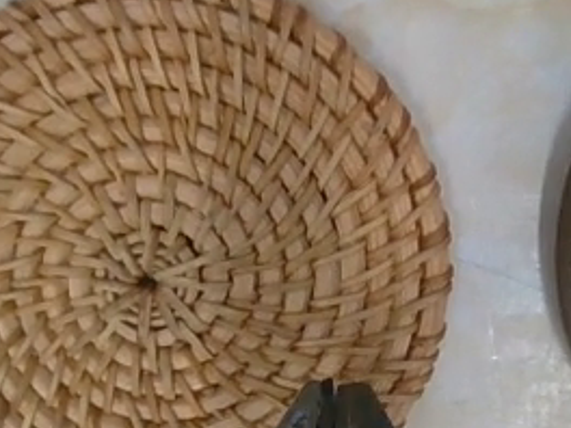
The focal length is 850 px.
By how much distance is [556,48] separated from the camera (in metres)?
0.15

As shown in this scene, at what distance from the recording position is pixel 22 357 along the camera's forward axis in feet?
0.53

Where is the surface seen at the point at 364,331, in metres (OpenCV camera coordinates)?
(0.015, 0.022, 0.156)

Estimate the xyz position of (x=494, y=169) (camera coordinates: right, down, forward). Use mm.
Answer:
(39, -8, 155)

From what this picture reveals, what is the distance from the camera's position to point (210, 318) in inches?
6.17

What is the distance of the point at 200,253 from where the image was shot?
15.7cm

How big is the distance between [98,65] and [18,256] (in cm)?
3.7

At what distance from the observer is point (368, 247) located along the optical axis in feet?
0.51

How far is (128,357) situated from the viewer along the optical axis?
15.9 cm

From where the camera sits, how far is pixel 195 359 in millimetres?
159

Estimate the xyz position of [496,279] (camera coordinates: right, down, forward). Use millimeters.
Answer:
(40, 13, 158)

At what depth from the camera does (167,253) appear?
15.7cm

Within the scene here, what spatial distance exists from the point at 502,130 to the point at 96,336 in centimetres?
8.4

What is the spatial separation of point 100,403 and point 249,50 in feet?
0.23

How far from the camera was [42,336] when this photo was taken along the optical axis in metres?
0.16
